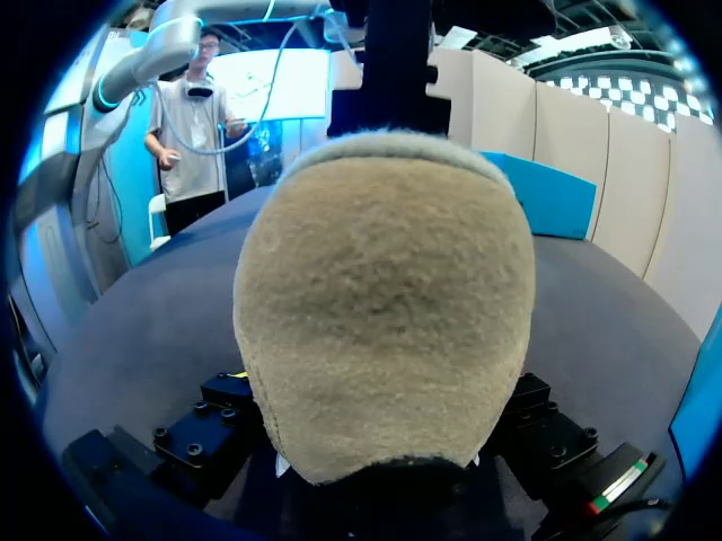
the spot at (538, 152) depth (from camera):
162.2 centimeters
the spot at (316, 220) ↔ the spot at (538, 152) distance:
249.2 centimeters
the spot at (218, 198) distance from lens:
101.4 centimeters
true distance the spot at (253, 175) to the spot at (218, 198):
102.9 centimeters
